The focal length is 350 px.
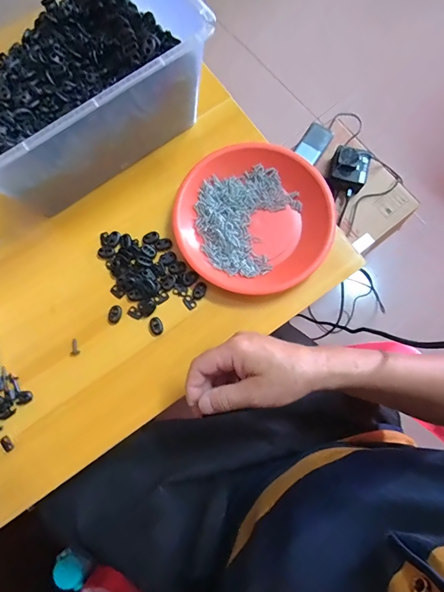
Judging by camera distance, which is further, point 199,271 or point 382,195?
point 382,195

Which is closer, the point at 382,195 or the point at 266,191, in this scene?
the point at 266,191

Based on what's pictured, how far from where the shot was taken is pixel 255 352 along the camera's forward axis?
1.070 ft

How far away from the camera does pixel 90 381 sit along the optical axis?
0.419 m

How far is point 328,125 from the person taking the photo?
788 mm

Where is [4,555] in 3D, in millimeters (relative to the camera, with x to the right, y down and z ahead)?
(-403, 480, 645)

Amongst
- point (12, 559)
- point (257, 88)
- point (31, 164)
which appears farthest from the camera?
point (257, 88)

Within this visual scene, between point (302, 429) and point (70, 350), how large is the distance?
30.7 cm

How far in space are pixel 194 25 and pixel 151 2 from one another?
89 millimetres

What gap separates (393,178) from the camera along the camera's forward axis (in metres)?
0.741

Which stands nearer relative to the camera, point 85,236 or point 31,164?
point 31,164

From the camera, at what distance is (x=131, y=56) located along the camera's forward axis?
0.438 m

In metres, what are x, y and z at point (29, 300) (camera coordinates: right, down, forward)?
(-0.243, 0.006, 0.441)

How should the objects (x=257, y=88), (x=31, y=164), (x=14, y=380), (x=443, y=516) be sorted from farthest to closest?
(x=257, y=88) > (x=14, y=380) > (x=31, y=164) > (x=443, y=516)

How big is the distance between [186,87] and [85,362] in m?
0.351

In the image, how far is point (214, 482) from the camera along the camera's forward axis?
1.426 feet

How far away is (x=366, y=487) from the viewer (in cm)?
31.6

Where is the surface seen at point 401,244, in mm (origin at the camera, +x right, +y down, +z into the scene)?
(527, -150, 1025)

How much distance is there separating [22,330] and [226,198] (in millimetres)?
303

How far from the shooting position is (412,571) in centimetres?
21.4

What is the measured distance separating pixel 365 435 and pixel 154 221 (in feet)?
1.311

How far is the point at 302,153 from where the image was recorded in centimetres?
73.2

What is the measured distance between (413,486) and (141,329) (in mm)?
315
